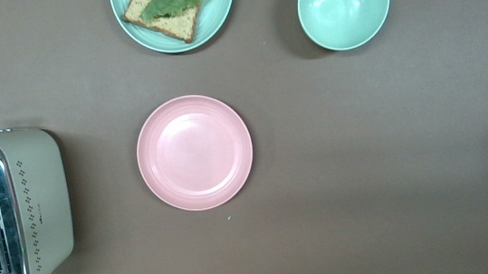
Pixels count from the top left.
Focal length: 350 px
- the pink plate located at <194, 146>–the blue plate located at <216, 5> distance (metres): 0.231
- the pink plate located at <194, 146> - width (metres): 0.201
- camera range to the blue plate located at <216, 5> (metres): 0.561
